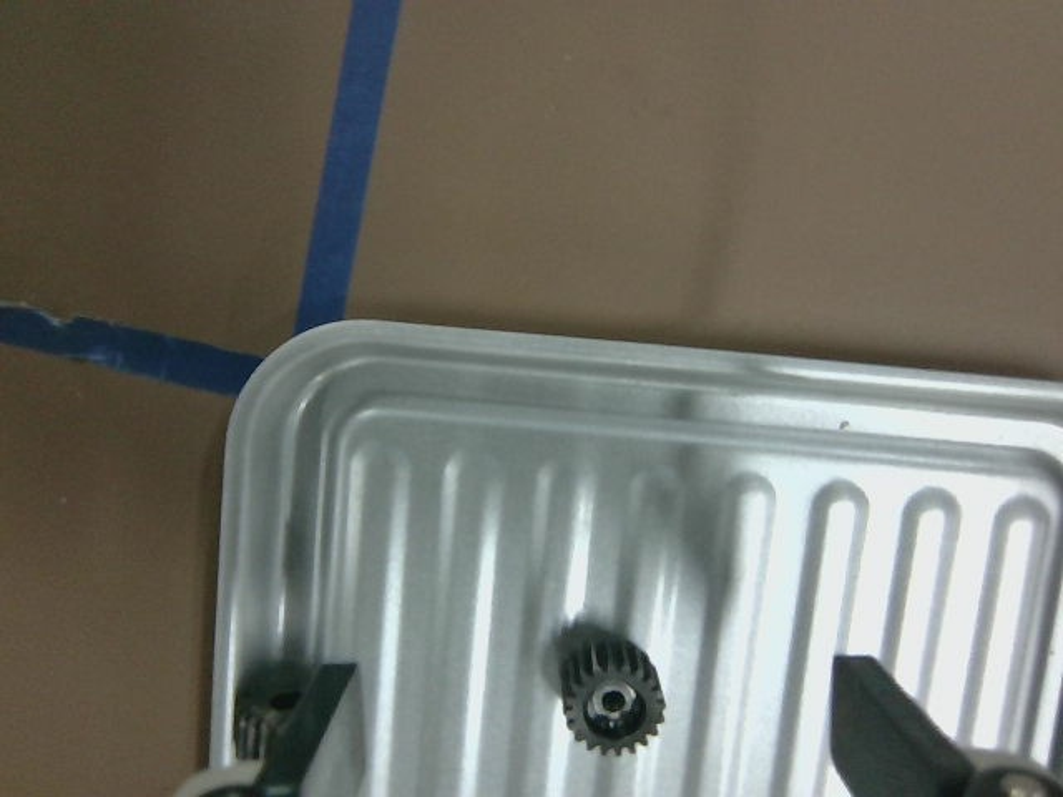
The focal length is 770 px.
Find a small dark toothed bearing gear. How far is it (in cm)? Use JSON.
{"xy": [610, 688], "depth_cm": 16.5}
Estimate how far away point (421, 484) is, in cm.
16.9
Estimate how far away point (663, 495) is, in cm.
16.9
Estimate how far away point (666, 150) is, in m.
0.163
